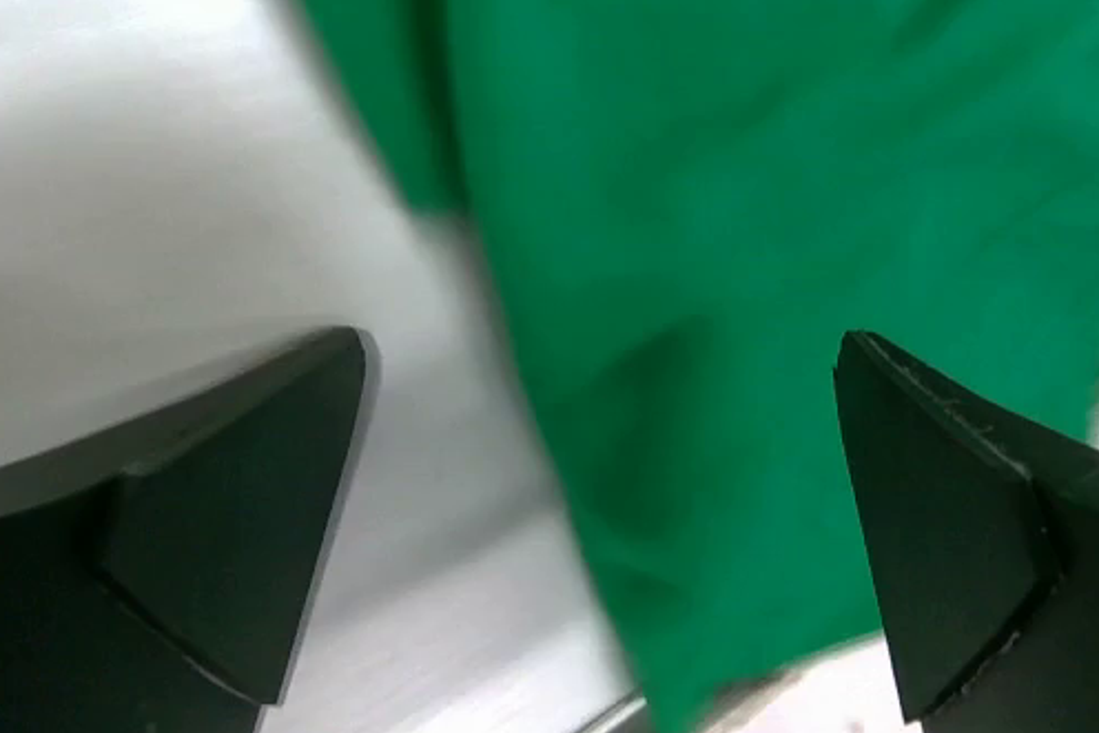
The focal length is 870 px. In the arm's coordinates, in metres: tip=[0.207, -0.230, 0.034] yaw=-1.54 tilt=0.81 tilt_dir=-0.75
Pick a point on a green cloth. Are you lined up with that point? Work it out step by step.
Green cloth: at (738, 5)
Going straight down, the gripper lands at: (539, 314)
Error right in the picture: about 0.047 m
Error up in the picture: about 0.055 m
Picture right, in the arm's axes = (cos(yaw), sin(yaw)) = (cos(-1.54), sin(-1.54)) = (0.031, -1.000)
Picture up, in the arm's axes = (-sin(yaw), cos(yaw)) = (1.000, 0.031)
Move = error right * picture right + error up * picture up = 0.047 * (0.031, -1.000) + 0.055 * (1.000, 0.031) = (0.056, -0.045) m
Goal = tip + move = (0.207, -0.230) + (0.056, -0.045) = (0.263, -0.275) m
Distance to move = sqrt(0.056^2 + (-0.045)^2) = 0.072 m
Lined up (within 0.02 m)? 0.072 >= 0.02, so no
